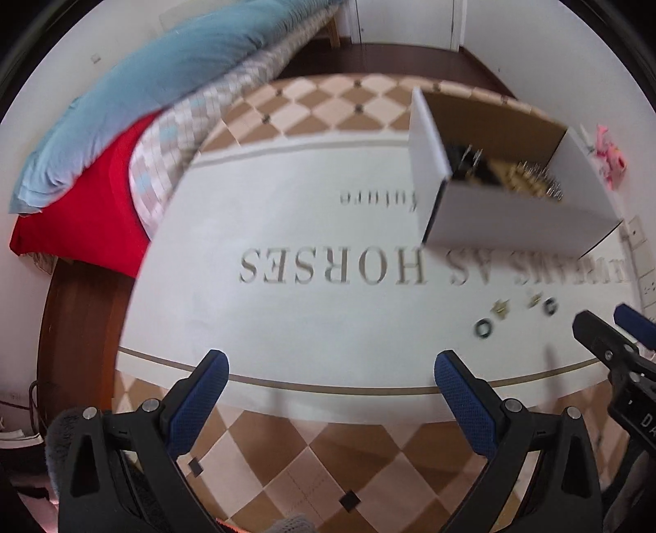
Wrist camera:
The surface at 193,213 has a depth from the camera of 9 inches.
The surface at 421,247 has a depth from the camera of 7 inches.
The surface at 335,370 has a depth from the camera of 6 inches.
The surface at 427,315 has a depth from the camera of 6 inches.
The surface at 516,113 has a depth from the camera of 6 inches.
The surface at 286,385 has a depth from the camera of 6 inches.
